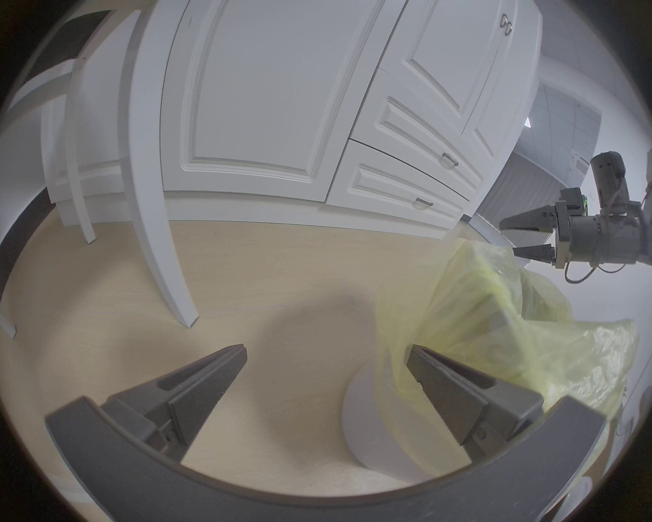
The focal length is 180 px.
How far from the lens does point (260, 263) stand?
351 millimetres

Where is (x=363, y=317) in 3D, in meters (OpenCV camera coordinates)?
(0.074, 0.112, 0.334)

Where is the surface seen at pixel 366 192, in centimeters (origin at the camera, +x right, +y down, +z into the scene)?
(12.1, -20.3, 49.2)

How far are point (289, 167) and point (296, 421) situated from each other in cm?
46.7

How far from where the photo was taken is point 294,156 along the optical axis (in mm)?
357

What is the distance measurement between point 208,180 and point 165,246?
27.1cm

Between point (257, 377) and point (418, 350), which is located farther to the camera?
point (257, 377)

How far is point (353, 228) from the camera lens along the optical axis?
0.599m

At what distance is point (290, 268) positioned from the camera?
0.369m

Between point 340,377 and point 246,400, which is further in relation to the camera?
point 340,377

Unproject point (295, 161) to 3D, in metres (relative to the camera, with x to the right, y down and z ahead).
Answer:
(-0.068, -0.226, 0.366)

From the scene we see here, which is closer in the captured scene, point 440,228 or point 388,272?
point 388,272

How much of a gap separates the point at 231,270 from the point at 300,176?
26.6cm

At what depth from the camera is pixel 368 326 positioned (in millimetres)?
320

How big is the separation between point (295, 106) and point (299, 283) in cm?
35.8

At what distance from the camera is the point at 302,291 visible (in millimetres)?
333

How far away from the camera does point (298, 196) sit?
0.432m

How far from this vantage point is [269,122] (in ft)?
0.935

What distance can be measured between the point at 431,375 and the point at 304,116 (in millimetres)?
431

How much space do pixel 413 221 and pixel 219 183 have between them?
27.14 inches

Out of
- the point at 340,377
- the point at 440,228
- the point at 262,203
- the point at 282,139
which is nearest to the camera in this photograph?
the point at 340,377

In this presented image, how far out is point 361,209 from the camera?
1.739 ft

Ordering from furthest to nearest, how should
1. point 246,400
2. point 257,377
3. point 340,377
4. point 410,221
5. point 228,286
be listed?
1. point 410,221
2. point 228,286
3. point 340,377
4. point 257,377
5. point 246,400
